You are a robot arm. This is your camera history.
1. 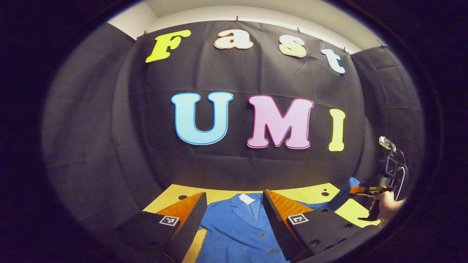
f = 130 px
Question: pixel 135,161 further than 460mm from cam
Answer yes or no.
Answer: yes

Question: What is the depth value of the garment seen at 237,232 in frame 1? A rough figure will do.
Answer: about 354mm

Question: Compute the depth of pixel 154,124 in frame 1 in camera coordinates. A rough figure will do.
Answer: about 637mm

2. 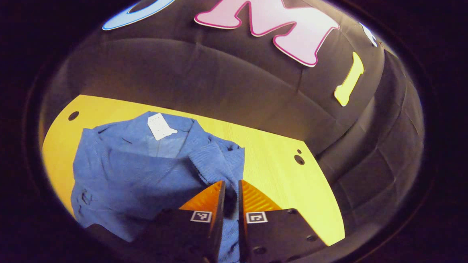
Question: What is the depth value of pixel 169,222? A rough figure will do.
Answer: about 55mm

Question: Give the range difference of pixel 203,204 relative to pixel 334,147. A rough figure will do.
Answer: about -406mm

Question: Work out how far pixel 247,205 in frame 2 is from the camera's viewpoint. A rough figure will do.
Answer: about 87mm

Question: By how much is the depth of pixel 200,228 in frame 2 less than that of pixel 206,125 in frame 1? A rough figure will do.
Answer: 590mm

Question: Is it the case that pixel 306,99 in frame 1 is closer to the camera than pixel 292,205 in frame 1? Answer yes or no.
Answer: no

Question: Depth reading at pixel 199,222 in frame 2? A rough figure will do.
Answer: about 61mm

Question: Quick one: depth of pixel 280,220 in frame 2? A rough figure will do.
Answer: about 60mm

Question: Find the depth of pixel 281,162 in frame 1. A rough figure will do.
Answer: about 677mm

